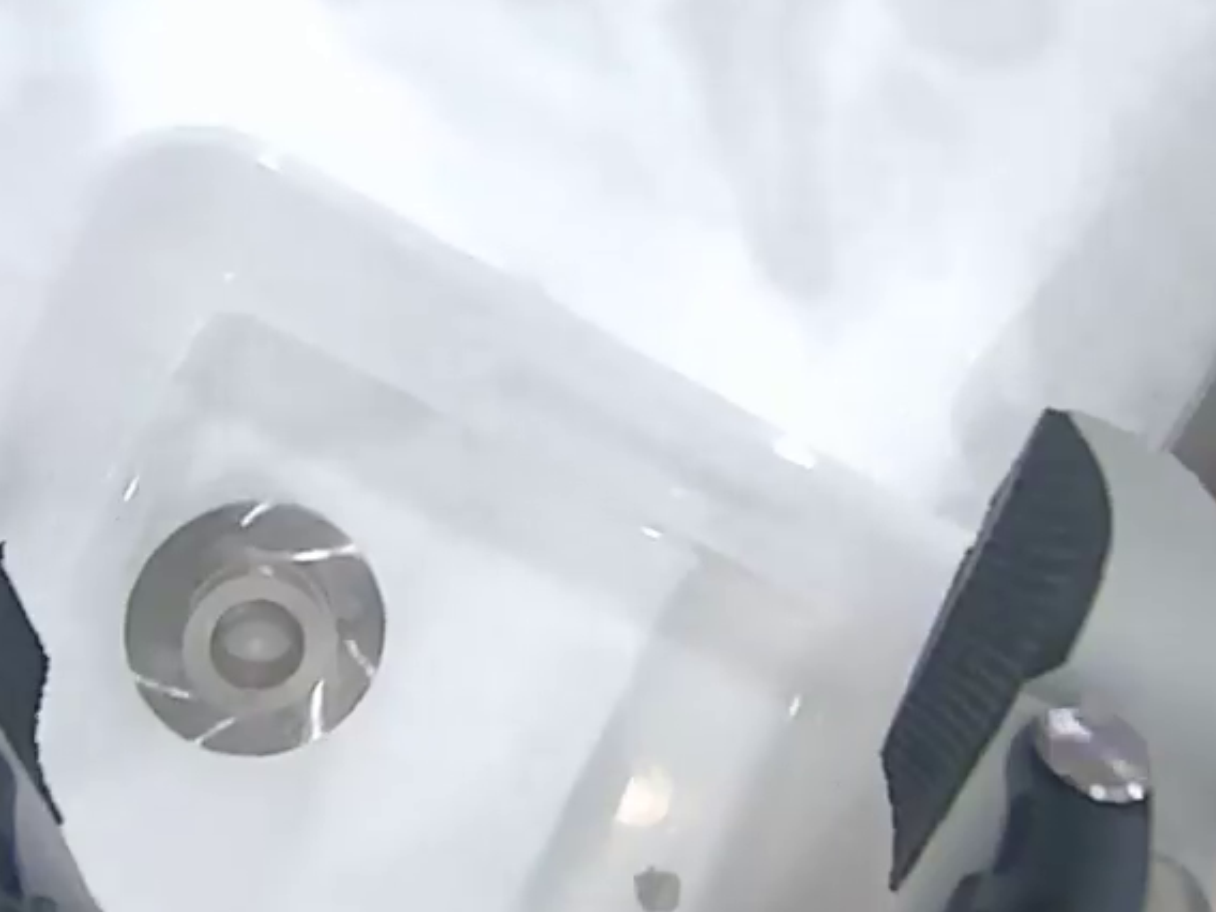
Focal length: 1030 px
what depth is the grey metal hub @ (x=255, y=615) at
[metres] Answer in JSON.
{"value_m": 0.216}
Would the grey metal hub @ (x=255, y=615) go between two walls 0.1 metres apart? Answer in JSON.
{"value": true}
